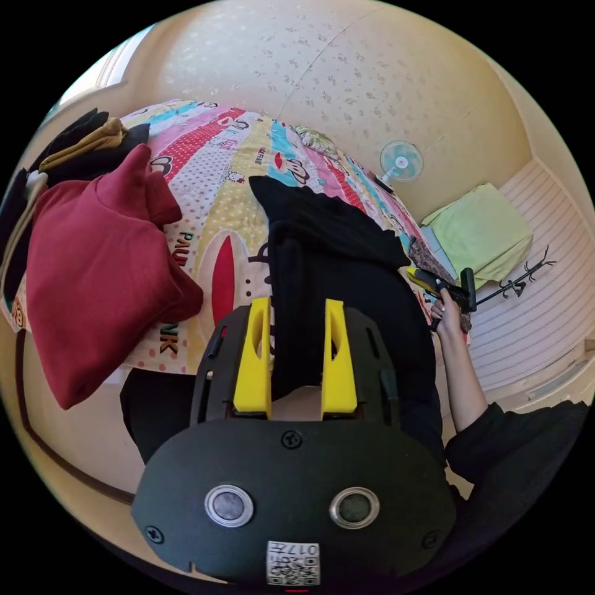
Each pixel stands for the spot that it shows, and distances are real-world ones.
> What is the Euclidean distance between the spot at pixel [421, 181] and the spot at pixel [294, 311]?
220.2 centimeters
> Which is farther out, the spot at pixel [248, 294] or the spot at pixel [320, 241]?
the spot at pixel [320, 241]
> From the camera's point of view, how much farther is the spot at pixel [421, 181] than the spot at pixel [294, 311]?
111.1 centimeters
